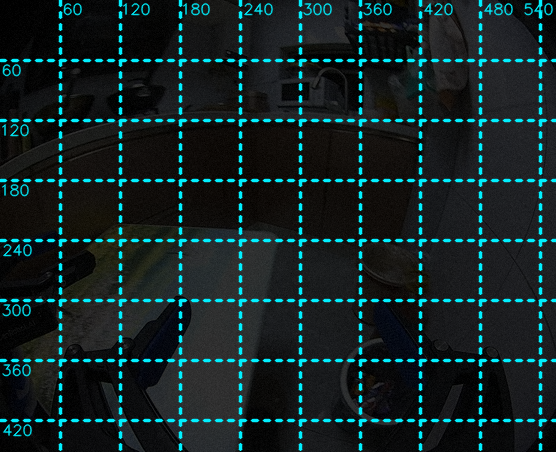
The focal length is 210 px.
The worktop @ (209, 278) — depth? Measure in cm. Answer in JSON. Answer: {"estimate_cm": 39.3}
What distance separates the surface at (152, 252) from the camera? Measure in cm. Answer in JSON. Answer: {"estimate_cm": 45.9}
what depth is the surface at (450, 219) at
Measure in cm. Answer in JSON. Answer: {"estimate_cm": 61.8}
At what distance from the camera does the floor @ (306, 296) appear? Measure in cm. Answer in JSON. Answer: {"estimate_cm": 98.4}
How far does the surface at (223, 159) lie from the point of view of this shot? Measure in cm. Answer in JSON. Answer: {"estimate_cm": 100.2}
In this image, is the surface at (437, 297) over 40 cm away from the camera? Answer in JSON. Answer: {"estimate": true}
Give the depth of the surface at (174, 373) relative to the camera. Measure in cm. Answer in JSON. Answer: {"estimate_cm": 21.6}
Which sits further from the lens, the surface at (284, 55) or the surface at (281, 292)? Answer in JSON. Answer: {"estimate": "surface at (284, 55)"}
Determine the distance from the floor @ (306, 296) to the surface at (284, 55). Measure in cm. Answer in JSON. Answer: {"estimate_cm": 189.4}
